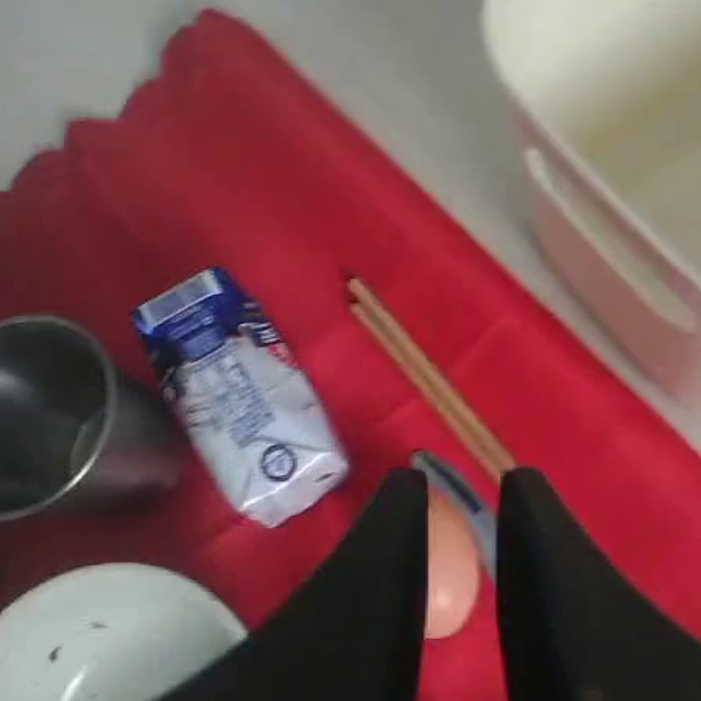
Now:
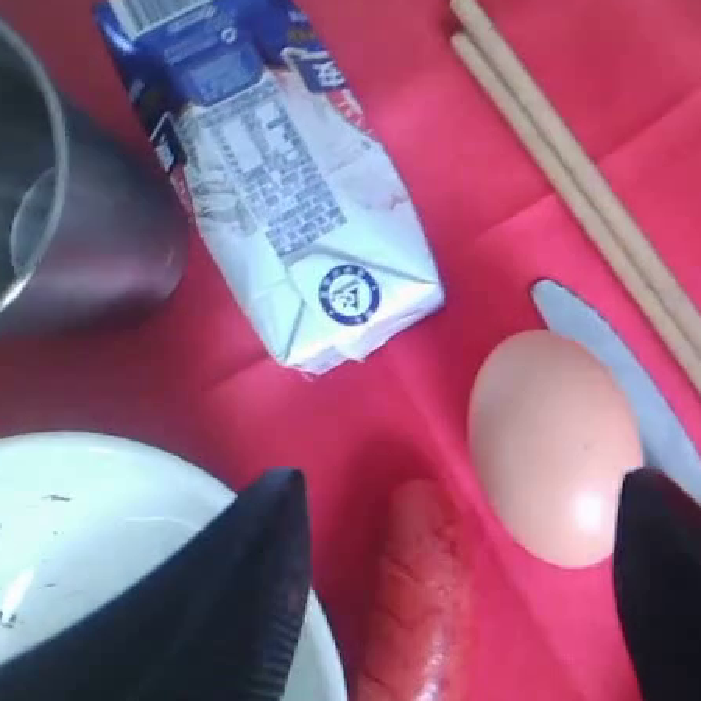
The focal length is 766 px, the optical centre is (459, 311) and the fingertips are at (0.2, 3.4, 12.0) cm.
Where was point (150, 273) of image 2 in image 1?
[159, 469]
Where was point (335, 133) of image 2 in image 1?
[271, 369]
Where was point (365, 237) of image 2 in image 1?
[288, 427]
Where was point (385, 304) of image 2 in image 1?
[301, 467]
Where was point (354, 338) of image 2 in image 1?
[283, 490]
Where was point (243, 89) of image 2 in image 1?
[215, 350]
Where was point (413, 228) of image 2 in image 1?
[320, 420]
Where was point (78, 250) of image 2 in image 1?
[116, 455]
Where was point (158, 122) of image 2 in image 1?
[166, 373]
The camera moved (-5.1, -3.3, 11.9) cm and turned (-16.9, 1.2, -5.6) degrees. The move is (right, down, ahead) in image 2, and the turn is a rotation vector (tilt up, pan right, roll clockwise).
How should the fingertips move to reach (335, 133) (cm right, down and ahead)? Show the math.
In image 1: (271, 369)
Lens distortion: small
With the camera's turn undone = (271, 369) rotated by (16.9, -1.2, 5.6) degrees = (255, 120)
Parallax in x = 255 − 335 = -80 px
Pixels from centre = 255 − 459 = -204 px
Depth = (focal length × move right − pixels from centre × move ahead) / parallax = (766 × (-5.1) − (-204) × 11.9) / (-80) = (-3906.6 − (-2427.6)) / (-80) = -1479 / (-80) = 18.5 cm
Right of the camera = (x − centre x) × depth / focal length = (335 − 459) × 18.5 / 766 = -3.0 cm
Down from the camera = (y − centre y) × depth / focal length = (133 − 311) × 18.5 / 766 = -4.3 cm
From the fingertips = (right, down, depth) − fingertips = (-3.0, -4.3, 18.5) − (0.2, 3.4, 12.0) = (-3.2, -7.7, 6.5) cm
Would closing now pinch that exact spot? no
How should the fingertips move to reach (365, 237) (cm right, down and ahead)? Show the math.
In image 1: (288, 427)
Lens distortion: small
With the camera's turn undone = (288, 427) rotated by (16.9, -1.2, 5.6) degrees = (271, 181)
Parallax in x = 271 − 365 = -94 px
Pixels from centre = 271 − 459 = -188 px
Depth = (focal length × move right − pixels from centre × move ahead) / parallax = (766 × (-5.1) − (-188) × 11.9) / (-94) = (-3906.6 − (-2237.2)) / (-94) = -1669.4 / (-94) = 17.8 cm
Right of the camera = (x − centre x) × depth / focal length = (365 − 459) × 17.8 / 766 = -2.2 cm
Down from the camera = (y − centre y) × depth / focal length = (237 − 311) × 17.8 / 766 = -1.7 cm
From the fingertips = (right, down, depth) − fingertips = (-2.2, -1.7, 17.8) − (0.2, 3.4, 12.0) = (-2.4, -5.1, 5.8) cm
Would closing now pinch that exact spot? no
